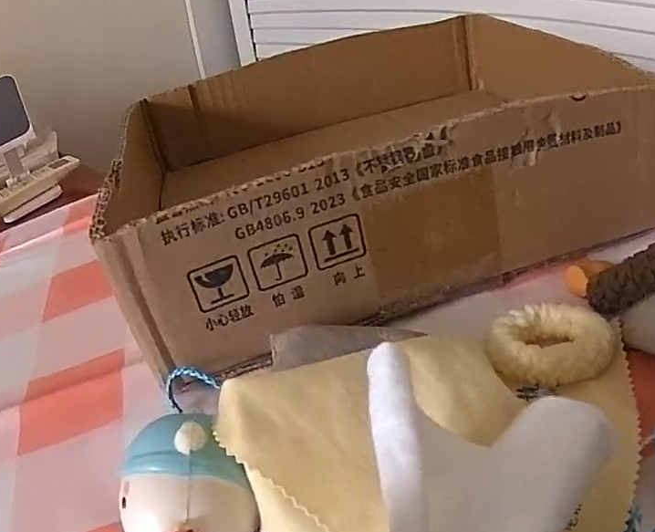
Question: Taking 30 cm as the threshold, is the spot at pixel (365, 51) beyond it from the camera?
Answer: yes

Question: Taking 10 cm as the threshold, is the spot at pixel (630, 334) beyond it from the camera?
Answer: yes

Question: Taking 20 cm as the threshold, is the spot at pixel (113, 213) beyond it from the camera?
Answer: yes

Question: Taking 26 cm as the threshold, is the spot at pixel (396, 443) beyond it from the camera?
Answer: no

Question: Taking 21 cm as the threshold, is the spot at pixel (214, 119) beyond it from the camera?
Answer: yes

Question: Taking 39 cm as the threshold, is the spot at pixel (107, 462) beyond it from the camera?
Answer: no

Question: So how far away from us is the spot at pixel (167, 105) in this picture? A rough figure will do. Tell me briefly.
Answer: 46 cm, roughly.

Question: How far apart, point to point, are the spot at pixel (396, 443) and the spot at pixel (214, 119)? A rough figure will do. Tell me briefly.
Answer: ~37 cm

